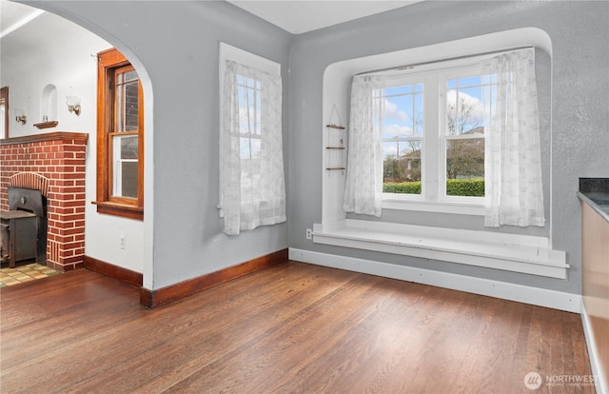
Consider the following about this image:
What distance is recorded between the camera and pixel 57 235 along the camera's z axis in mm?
3916

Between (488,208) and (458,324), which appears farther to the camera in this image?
(488,208)

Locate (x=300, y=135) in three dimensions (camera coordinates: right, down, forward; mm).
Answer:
(-49, -701, 4227)

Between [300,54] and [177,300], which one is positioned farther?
[300,54]

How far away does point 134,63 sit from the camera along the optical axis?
2771 millimetres

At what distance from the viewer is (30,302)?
296cm

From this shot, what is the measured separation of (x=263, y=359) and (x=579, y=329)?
2.11m

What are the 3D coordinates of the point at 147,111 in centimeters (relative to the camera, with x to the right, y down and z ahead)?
(-120, -66, 285)

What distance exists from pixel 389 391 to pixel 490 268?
1.78 m

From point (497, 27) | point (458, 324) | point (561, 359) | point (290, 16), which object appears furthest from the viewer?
point (290, 16)

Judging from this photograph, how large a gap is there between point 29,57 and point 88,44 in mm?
1693

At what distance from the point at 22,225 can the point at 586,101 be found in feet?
18.0

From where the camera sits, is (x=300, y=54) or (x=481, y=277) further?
(x=300, y=54)

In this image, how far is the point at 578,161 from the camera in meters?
2.77

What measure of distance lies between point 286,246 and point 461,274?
1.92 meters

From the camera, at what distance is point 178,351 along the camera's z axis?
217 cm

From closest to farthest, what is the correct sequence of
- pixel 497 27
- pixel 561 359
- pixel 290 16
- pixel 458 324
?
pixel 561 359, pixel 458 324, pixel 497 27, pixel 290 16

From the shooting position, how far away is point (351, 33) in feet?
12.5

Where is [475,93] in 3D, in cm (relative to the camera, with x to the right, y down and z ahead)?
(173, -105, 376)

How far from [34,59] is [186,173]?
3.35 meters

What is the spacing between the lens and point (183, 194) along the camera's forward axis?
3.10 meters

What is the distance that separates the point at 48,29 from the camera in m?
4.15

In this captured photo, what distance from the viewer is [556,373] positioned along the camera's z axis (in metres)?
1.96
